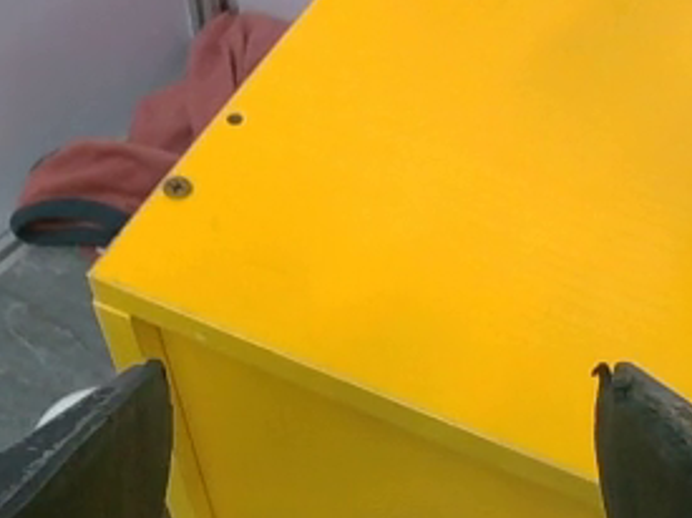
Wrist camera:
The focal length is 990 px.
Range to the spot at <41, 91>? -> I'd say 760 mm.
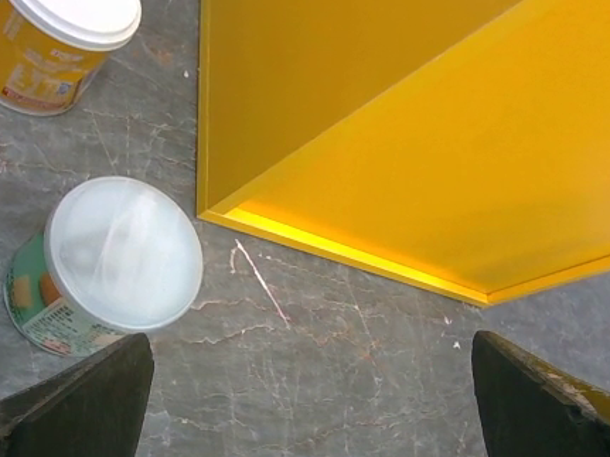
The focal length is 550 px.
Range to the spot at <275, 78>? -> I'd say 325 mm.
